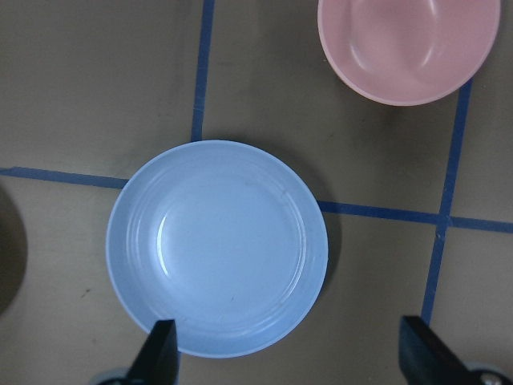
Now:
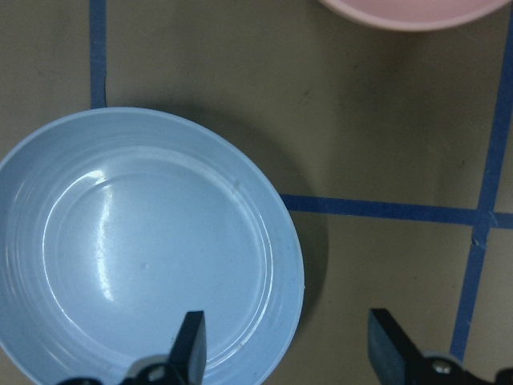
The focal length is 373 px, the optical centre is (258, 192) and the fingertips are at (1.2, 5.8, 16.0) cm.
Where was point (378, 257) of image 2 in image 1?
[374, 244]
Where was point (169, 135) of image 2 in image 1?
[245, 158]
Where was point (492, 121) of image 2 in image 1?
[448, 157]
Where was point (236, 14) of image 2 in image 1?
[289, 85]
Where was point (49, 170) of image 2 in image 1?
[163, 177]
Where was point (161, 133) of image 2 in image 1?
[239, 157]
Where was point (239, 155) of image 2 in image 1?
[291, 173]
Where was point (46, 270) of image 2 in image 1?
[151, 247]
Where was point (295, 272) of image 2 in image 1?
[321, 251]
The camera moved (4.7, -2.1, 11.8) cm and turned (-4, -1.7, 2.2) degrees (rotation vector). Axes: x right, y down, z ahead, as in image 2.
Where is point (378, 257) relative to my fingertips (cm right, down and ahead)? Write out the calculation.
Same point in image 1: (374, 244)
Lens distortion: small
Without the rotation = (374, 244) rotated by (4, 1.7, -2.2) degrees = (387, 213)
Disparity in y = 213 - 257 = -44 px
Pixels from centre = 213 - 192 = 21 px
Depth = (focal length * move down - pixels from centre * move ahead) / disparity = (373 * (-2.1) - 21 * 11.8) / (-44) = (-783.3 - 247.8) / (-44) = -1031.1 / (-44) = 23.4 cm
Right of the camera = (x - centre x) * depth / focal length = (378 - 258) * 23.4 / 373 = 7.5 cm
Down from the camera = (y - centre y) * depth / focal length = (257 - 192) * 23.4 / 373 = 4.1 cm
Offset = (right, down, depth) - fingertips = (7.5, 4.1, 23.4) - (1.2, 5.8, 16.0) = (6.3, -1.7, 7.4) cm
Between the fingers? no
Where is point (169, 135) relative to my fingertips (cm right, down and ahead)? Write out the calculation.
Same point in image 1: (245, 158)
Lens distortion: small
Without the rotation = (245, 158) rotated by (4, 1.7, -2.2) degrees = (254, 132)
Disparity in x = 254 - 169 = 85 px
Pixels from centre = 254 - 258 = -4 px
Depth = (focal length * move right - pixels from centre * move ahead) / disparity = (373 * 4.7 - (-4) * 11.8) / 85 = (1753.1 - (-47.2)) / 85 = 1800.3 / 85 = 21.2 cm
Right of the camera = (x - centre x) * depth / focal length = (169 - 258) * 21.2 / 373 = -5.1 cm
Down from the camera = (y - centre y) * depth / focal length = (135 - 192) * 21.2 / 373 = -3.2 cm
Offset = (right, down, depth) - fingertips = (-5.1, -3.2, 21.2) - (1.2, 5.8, 16.0) = (-6.3, -9.0, 5.2) cm
Between the fingers? no
